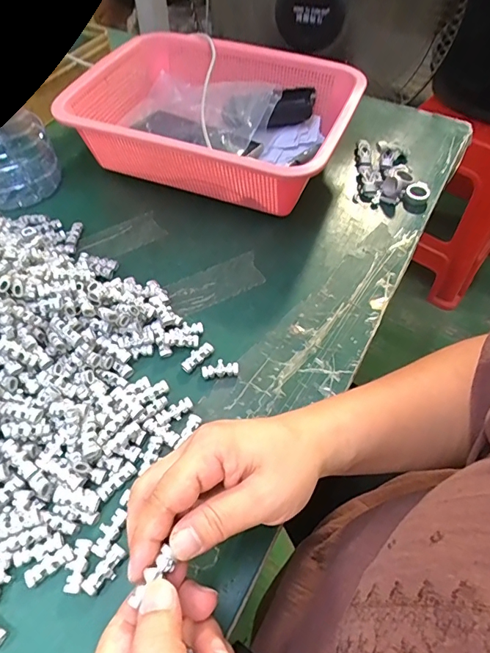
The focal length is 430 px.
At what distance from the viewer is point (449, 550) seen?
190mm

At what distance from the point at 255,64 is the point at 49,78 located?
0.26 meters

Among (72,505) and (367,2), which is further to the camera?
(367,2)

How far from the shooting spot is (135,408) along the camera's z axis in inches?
12.95

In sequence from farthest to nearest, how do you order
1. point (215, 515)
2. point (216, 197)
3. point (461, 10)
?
point (461, 10)
point (216, 197)
point (215, 515)

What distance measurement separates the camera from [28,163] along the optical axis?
1.586ft

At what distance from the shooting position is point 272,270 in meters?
0.43

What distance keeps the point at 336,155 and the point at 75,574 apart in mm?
493

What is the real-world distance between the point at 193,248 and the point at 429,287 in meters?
1.06

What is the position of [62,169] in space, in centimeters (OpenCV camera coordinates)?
(-21.9, -18.8, 52.1)

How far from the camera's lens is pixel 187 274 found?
42.8 cm

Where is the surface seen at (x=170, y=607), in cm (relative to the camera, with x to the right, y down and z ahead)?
(-3.4, 12.7, 19.7)

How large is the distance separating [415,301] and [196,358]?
41.77 inches

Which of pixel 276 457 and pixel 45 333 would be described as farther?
pixel 45 333

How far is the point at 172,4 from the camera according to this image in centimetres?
67.1

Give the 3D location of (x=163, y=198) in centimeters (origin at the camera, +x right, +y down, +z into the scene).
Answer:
(-9.2, -14.5, 49.1)

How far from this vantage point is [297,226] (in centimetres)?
46.6

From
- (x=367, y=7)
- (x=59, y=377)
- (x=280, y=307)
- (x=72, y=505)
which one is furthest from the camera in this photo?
(x=367, y=7)

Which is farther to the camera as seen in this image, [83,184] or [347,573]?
[83,184]

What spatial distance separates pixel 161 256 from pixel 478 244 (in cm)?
107.4

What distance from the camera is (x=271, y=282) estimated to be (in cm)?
42.1

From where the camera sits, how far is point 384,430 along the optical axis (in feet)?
0.90

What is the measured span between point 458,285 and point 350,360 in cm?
109.7
